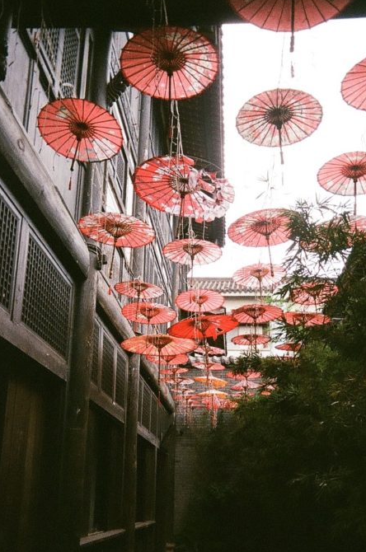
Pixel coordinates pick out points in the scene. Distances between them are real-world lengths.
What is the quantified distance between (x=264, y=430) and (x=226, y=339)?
670 inches

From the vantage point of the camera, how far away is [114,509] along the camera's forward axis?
9998mm

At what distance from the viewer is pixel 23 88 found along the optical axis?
215 inches

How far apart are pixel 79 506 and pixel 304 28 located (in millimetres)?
5415

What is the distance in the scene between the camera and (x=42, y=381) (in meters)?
6.44

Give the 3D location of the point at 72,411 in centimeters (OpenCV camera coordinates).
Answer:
(-135, 167, 660)

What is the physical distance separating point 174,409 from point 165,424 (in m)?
1.88

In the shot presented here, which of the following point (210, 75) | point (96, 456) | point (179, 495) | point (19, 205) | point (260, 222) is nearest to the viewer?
point (210, 75)

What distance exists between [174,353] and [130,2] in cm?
613

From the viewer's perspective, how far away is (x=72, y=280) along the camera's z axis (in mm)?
7046

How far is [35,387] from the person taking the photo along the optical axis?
6.24 metres

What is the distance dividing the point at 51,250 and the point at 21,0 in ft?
8.48

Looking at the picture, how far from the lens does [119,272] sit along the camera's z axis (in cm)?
1055

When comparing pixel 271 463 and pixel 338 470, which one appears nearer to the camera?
pixel 338 470

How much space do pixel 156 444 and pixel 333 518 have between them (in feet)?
32.6

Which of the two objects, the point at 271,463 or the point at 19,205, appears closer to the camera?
the point at 19,205

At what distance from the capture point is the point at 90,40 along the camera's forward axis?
326 inches

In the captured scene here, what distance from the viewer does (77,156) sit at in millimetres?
5632

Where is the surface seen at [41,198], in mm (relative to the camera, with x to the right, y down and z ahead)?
(-1382, -749, 5464)

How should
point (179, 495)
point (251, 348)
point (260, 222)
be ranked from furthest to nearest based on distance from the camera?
point (179, 495)
point (251, 348)
point (260, 222)

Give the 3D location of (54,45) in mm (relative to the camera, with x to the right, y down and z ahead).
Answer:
(-1469, -2622, 6573)

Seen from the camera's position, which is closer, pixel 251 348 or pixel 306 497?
pixel 306 497

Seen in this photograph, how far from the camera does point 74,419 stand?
21.5 feet
